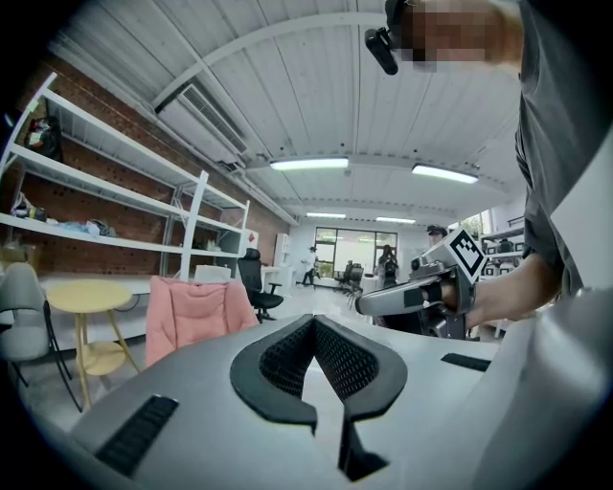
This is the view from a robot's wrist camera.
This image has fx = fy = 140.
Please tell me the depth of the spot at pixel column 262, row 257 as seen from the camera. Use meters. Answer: 4.251 meters.
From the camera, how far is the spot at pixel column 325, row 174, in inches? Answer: 112.6 inches.
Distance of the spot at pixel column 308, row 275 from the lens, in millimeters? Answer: 5169 millimeters.
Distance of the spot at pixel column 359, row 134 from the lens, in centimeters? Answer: 166.1 centimeters.
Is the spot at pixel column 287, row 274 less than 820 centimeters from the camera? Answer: Yes.
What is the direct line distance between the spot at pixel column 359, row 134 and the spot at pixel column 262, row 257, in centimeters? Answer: 385.8 centimeters.
